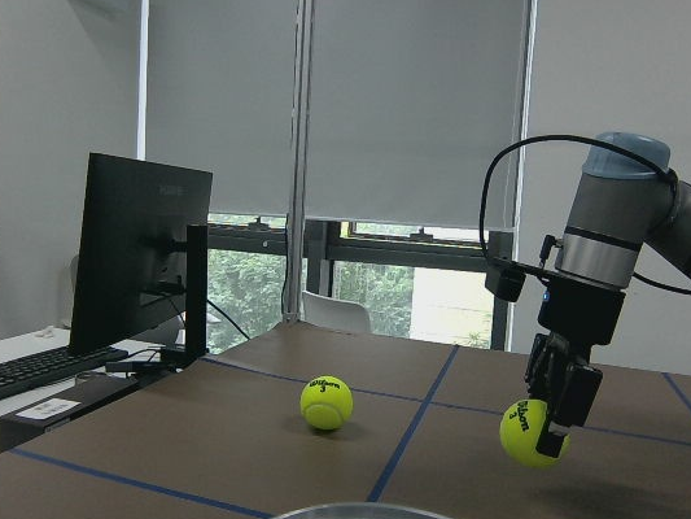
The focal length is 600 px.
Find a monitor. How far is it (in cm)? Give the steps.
Location: (141, 204)
Edge pixels: (137, 333), (150, 163)
Size in pixels = √((150 - 137)² + (333 - 163)²) = 170 px
Real size ≈ 31.2 cm
Depth = focal length · real size / size in pixels = 600 · 31.2 / 170 = 110.1 cm
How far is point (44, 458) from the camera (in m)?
0.65
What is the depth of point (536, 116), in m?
2.31
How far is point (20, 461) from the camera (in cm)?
64.1
